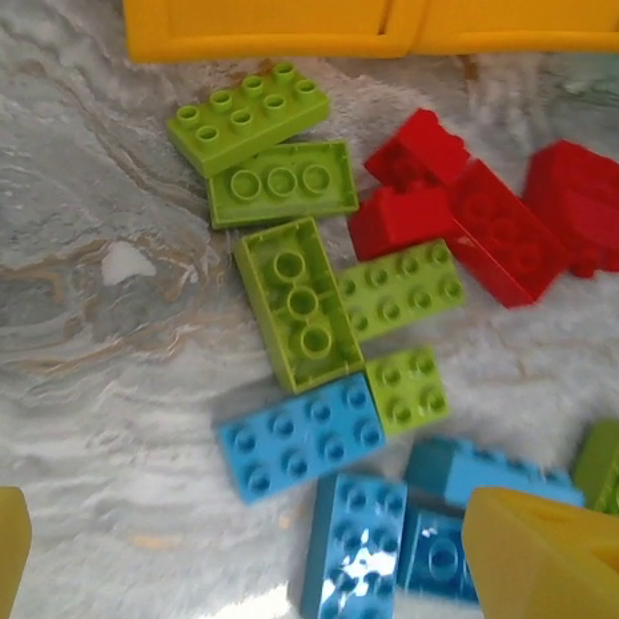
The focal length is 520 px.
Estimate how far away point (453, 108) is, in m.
0.258
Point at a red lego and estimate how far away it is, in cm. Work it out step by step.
Position in the image: (422, 156)
Opposite edges: (395, 135), (444, 184)
Apparent size = sqrt((444 - 395)^2 + (184 - 135)^2) = 69 px
True size: about 2.9 cm
Depth = focal length * true size / apparent size = 520 * 2.9 / 69 = 21.9 cm
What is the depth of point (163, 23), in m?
0.192
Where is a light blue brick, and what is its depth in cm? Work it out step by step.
Position in the image: (294, 442)
Opposite edges: (229, 466), (376, 410)
Apparent size = sqrt((376 - 229)^2 + (466 - 410)^2) = 157 px
True size: about 6.4 cm
Depth = focal length * true size / apparent size = 520 * 6.4 / 157 = 21.2 cm
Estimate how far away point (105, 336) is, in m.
0.213
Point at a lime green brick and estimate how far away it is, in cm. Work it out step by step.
Position in the image: (289, 280)
Opposite edges: (271, 230), (325, 383)
Apparent size = sqrt((325 - 271)^2 + (383 - 230)^2) = 162 px
True size: about 6.5 cm
Depth = focal length * true size / apparent size = 520 * 6.5 / 162 = 20.9 cm
